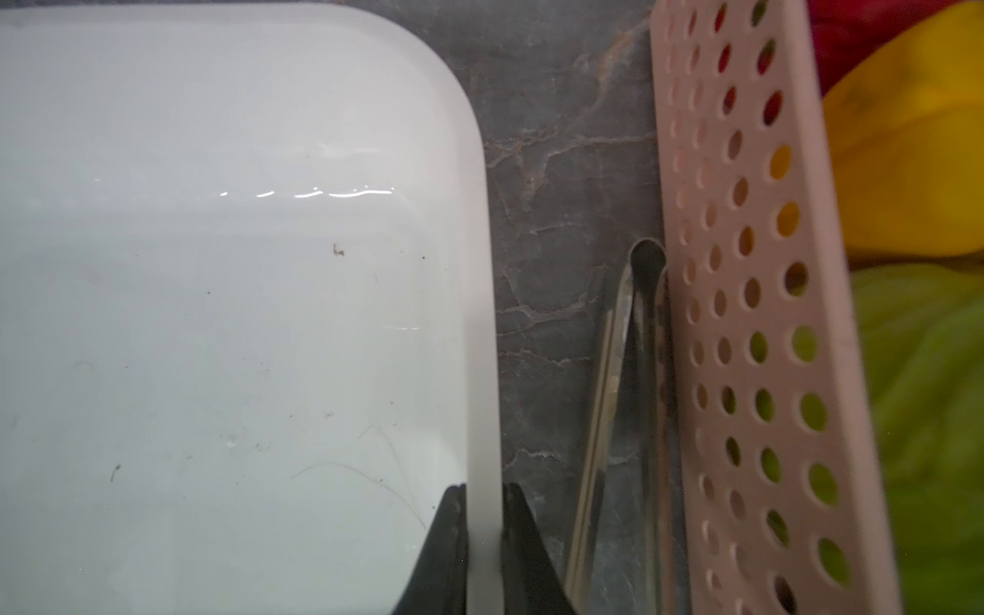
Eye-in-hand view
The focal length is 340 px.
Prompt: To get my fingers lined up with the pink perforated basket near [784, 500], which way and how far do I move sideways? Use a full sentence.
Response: Seen from the wrist camera, the pink perforated basket near [784, 500] is offset from the fingertips by 77 millimetres right.

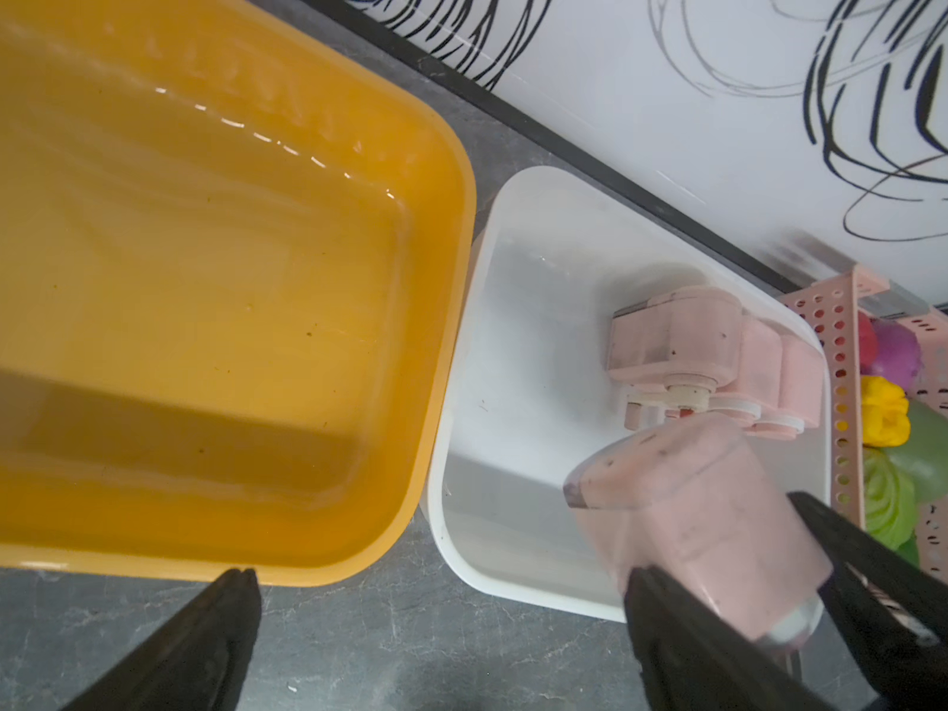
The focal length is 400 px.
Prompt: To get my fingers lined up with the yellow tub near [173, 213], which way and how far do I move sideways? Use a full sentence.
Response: Seen from the wrist camera, the yellow tub near [173, 213] is offset from the fingertips by 157 millimetres left.

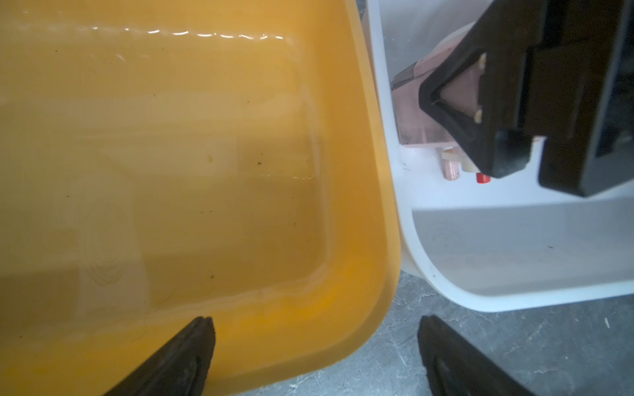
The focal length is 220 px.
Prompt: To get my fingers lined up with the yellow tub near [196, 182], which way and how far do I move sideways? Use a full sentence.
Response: Seen from the wrist camera, the yellow tub near [196, 182] is offset from the fingertips by 90 millimetres left.

